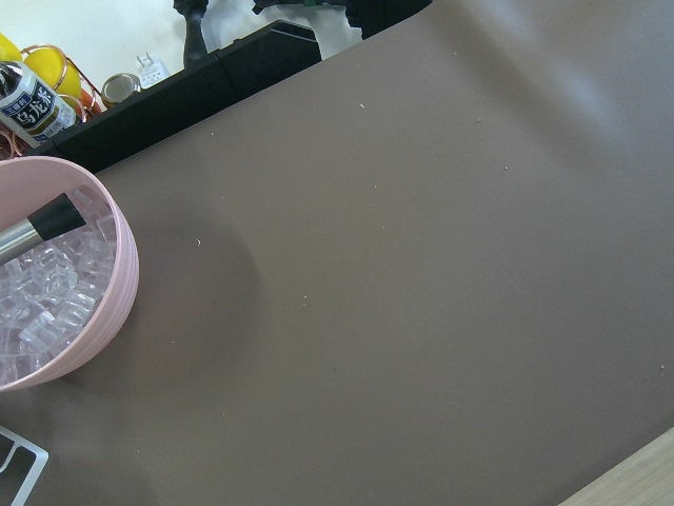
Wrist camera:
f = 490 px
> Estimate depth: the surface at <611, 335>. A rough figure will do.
40 centimeters
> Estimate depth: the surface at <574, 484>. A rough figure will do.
37 centimeters
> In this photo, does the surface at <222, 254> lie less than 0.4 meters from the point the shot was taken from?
no
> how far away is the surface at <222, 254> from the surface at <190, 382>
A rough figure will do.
12 centimeters
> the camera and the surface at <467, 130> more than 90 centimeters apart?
no
